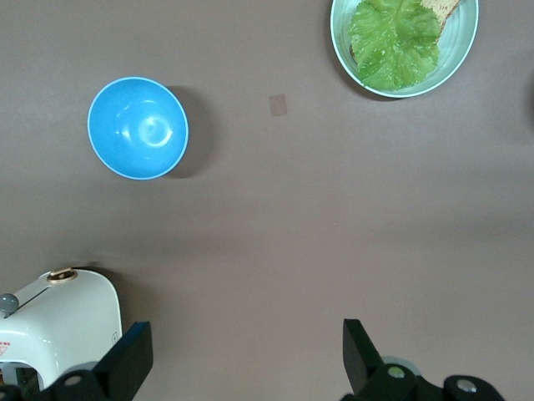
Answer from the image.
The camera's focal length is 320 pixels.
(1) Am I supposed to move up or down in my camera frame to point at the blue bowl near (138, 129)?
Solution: Up
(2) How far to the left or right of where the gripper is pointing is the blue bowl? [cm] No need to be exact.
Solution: Left 18 centimeters
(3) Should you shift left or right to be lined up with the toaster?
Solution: Left
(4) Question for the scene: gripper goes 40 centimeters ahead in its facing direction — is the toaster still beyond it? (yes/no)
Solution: No
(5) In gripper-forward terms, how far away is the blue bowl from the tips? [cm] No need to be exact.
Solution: About 32 centimeters
